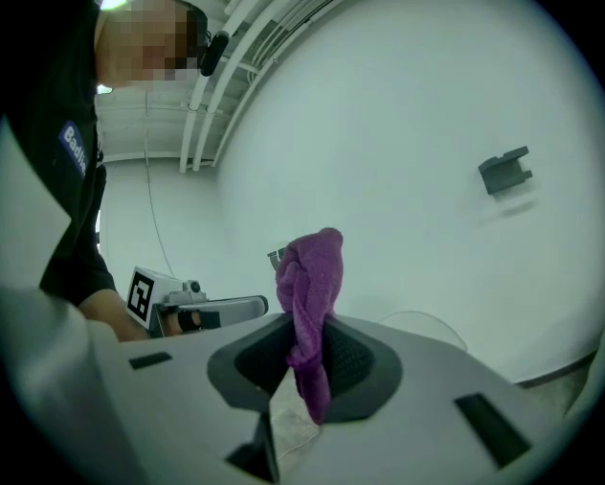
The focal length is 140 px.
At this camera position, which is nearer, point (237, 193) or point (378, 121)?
point (378, 121)

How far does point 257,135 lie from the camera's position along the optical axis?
101.7 centimetres

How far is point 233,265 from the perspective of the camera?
166.5 centimetres

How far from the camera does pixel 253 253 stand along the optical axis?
4.222ft

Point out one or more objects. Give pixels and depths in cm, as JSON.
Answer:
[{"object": "cloth", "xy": [315, 277], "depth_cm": 9.7}]

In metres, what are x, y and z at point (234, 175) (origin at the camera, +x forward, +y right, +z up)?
(1.373, -0.726, 0.707)

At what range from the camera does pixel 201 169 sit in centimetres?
168.3

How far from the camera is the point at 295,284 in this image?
0.327 ft

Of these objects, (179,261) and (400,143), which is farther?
(179,261)

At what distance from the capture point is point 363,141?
517mm

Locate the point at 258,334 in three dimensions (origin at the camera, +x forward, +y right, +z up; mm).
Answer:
(71, -24, -51)

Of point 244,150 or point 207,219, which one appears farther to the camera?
point 207,219

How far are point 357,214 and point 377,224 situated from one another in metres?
0.10

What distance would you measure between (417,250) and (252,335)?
1.953 ft

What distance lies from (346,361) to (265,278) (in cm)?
121.6

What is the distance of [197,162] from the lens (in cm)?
146.7

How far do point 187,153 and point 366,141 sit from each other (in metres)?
1.87

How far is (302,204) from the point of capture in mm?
800
